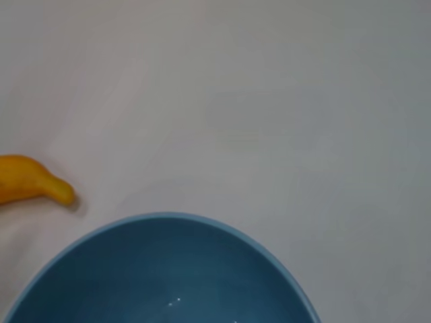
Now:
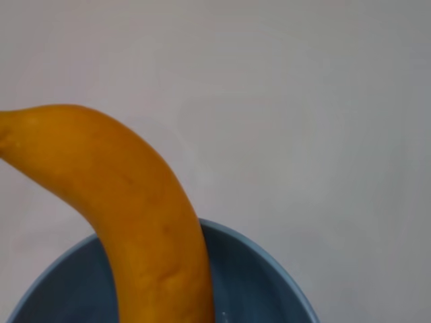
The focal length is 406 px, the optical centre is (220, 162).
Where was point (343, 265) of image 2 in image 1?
[332, 205]
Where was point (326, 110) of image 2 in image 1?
[343, 76]
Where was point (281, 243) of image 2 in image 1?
[281, 180]
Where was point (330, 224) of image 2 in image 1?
[327, 171]
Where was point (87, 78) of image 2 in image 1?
[133, 23]
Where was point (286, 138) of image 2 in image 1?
[302, 96]
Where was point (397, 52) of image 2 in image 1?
[417, 35]
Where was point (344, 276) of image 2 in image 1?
[331, 214]
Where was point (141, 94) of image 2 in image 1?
[179, 43]
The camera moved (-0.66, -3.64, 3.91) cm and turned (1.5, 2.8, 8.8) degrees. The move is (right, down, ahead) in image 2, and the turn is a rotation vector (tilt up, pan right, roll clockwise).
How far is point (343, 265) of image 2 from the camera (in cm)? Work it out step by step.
Match in image 1: (332, 205)
Lens distortion: small
Without the rotation = (332, 205) rotated by (-1.5, -2.8, -8.8) degrees = (317, 199)
Parallax in y = 199 - 265 = -66 px
Pixels from centre = 199 - 162 = 37 px
Depth = (focal length · move down - pixels from centre · move ahead) / parallax = (406 · (-3.64) - 37 · 3.91) / (-66) = (-1477.84 - 144.67) / (-66) = -1622.51 / (-66) = 24.6 cm
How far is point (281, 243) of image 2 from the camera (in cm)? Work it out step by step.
Match in image 1: (281, 180)
Lens distortion: small
Without the rotation = (281, 180) rotated by (-1.5, -2.8, -8.8) degrees = (264, 182)
Parallax in y = 182 - 243 = -61 px
Pixels from centre = 182 - 162 = 20 px
Depth = (focal length · move down - pixels from centre · move ahead) / parallax = (406 · (-3.64) - 20 · 3.91) / (-61) = (-1477.84 - 78.2) / (-61) = -1556.04 / (-61) = 25.5 cm
